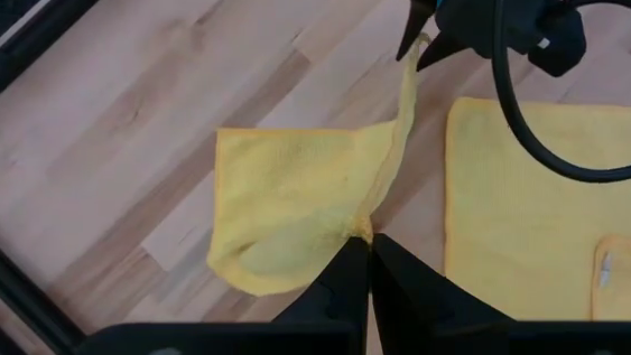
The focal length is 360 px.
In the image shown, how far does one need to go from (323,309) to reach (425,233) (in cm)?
34.1

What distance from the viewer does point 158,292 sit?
385mm

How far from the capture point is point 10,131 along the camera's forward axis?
0.406m

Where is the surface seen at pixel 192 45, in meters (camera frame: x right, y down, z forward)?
(-0.135, -0.146, 0.409)

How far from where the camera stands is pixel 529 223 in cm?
37.4

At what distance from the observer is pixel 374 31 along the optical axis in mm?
404

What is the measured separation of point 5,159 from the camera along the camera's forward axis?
0.403m

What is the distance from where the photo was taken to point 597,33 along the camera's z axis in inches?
15.54

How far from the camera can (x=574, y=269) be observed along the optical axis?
36.7 centimetres

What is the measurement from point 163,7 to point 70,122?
0.532 feet

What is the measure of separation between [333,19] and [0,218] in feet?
1.369

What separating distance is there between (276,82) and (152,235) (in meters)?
0.211

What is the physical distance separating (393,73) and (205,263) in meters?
0.289

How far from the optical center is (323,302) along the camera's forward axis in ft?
0.210

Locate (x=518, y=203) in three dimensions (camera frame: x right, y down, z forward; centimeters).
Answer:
(21.8, 2.8, 37.7)

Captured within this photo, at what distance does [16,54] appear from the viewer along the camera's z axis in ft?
1.309

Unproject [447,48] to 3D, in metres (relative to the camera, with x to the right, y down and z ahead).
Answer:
(0.108, -0.105, 0.292)

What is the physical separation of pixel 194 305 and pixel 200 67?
0.838 feet
